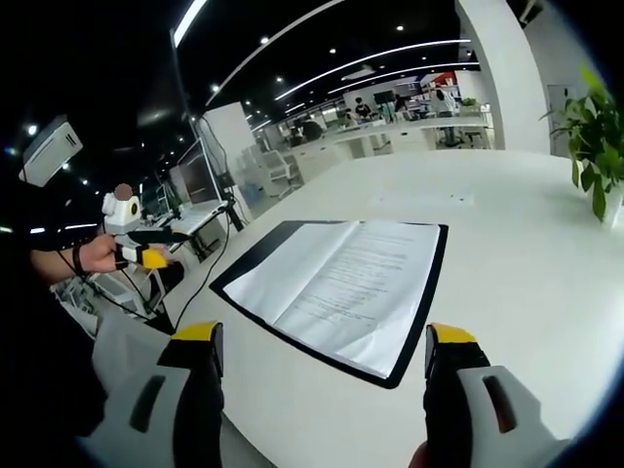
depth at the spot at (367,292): 287 millimeters.
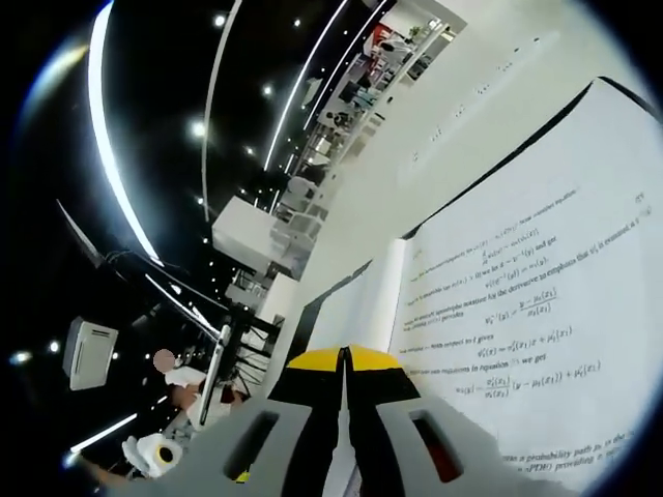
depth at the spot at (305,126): 4776 millimeters.
